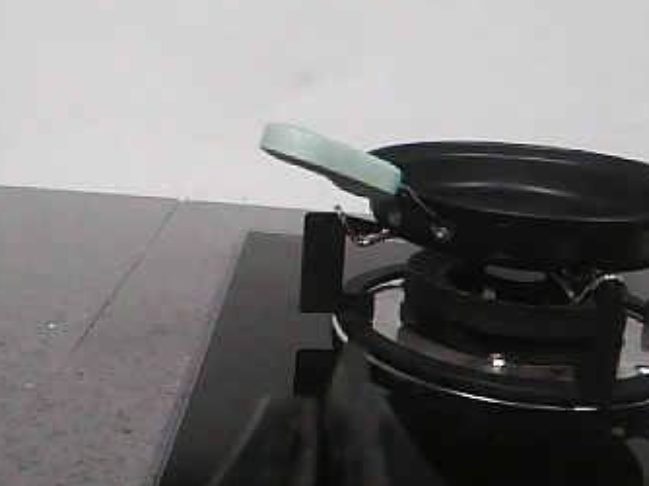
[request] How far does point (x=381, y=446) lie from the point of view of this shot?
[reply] Approximately 4.1 inches
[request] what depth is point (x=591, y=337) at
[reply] Approximately 16.2 inches
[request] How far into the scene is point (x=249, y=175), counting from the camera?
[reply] Approximately 29.1 inches
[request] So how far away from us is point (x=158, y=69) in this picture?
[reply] Approximately 28.1 inches
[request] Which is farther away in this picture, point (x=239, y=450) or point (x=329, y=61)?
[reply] Point (x=329, y=61)
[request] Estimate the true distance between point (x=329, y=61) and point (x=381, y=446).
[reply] Approximately 24.8 inches
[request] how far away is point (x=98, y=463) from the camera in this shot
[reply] Approximately 13.4 inches
